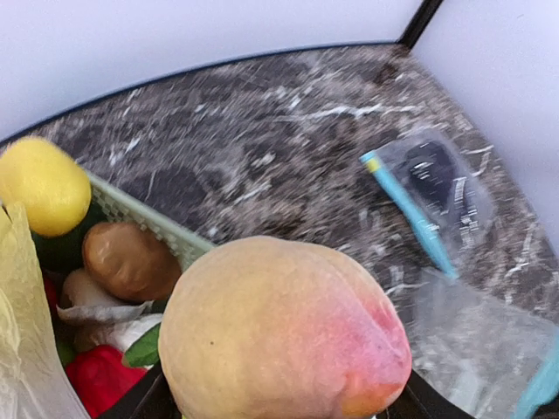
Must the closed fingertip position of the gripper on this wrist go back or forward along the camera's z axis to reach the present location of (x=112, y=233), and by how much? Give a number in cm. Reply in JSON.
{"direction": "forward", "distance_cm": 8.8}

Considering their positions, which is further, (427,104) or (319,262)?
(427,104)

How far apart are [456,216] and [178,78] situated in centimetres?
40.2

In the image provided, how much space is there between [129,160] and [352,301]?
30.6 cm

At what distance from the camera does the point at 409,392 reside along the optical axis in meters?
0.064

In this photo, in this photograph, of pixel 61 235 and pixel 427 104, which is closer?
pixel 61 235

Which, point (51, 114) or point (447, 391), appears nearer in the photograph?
point (447, 391)

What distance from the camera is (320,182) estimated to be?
343mm

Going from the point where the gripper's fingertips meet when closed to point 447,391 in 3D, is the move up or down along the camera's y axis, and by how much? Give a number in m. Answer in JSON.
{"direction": "down", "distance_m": 0.155}

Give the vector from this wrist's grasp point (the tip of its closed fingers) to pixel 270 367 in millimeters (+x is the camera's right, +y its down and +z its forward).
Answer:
(-3, -21, -35)

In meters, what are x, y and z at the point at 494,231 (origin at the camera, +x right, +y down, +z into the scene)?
(0.349, 0.033, 0.379)

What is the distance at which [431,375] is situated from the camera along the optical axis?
0.878 ft

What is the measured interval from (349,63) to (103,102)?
1.306ft

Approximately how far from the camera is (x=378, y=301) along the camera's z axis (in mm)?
73

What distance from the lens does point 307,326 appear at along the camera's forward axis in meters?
0.061

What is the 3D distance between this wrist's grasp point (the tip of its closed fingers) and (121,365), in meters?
0.132

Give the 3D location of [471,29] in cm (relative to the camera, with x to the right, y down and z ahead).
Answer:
(42.5, -38.7, 45.7)

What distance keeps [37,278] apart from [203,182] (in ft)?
0.657

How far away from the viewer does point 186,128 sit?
337 millimetres

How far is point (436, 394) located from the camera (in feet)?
0.197

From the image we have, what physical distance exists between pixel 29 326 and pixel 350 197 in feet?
1.072

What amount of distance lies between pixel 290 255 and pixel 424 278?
308mm

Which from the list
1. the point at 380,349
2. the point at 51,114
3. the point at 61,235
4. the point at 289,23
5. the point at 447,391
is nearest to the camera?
the point at 380,349

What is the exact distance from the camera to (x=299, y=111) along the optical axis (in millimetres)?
386

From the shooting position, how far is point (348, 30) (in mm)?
498

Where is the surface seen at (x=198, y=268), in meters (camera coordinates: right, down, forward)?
(-0.021, 0.016, 0.082)

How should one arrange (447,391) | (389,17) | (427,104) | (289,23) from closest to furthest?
1. (447,391)
2. (289,23)
3. (427,104)
4. (389,17)
